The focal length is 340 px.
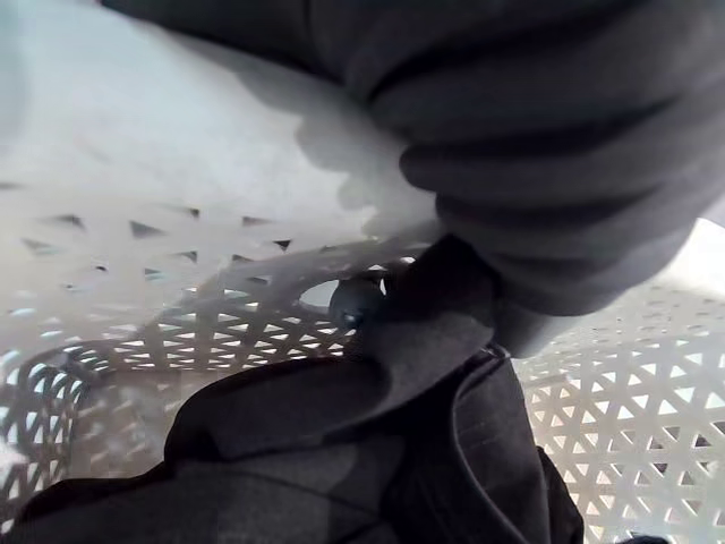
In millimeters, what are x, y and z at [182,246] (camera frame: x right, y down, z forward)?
(-48, -10, 87)

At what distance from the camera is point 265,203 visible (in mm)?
77

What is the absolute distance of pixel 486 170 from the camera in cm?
5.8

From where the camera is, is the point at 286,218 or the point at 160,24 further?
the point at 286,218

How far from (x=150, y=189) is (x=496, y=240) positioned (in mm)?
72

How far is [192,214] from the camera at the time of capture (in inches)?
3.05

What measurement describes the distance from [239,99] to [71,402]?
222 millimetres

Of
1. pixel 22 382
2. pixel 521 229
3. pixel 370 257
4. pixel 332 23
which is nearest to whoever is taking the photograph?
pixel 332 23

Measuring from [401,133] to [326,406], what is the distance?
59mm

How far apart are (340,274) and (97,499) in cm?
7.4

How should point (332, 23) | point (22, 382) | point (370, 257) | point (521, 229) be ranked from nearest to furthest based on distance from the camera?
point (332, 23)
point (521, 229)
point (370, 257)
point (22, 382)

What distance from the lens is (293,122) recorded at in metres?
0.061

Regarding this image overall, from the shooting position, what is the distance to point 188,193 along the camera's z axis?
2.83 inches

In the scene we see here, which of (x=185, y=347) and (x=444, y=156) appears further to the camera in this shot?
(x=185, y=347)

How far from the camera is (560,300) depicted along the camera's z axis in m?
0.080

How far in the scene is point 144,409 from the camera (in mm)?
207

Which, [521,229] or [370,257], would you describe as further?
[370,257]

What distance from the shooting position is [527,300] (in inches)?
3.34

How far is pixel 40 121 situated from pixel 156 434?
204mm

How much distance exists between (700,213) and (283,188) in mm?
80

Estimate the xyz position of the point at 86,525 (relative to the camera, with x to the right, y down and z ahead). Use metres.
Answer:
(-0.052, 0.045, 0.062)

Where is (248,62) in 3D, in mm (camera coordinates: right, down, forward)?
(-18, -33, 51)

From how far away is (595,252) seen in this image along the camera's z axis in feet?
0.212
